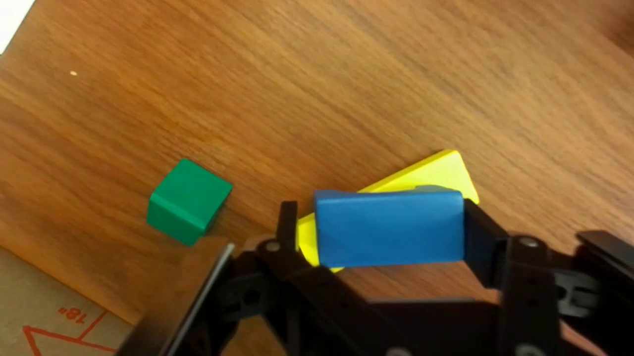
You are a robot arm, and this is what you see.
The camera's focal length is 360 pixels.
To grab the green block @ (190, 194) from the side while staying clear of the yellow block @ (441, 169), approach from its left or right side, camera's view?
Left
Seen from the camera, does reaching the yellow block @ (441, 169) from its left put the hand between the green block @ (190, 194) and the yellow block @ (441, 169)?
Yes
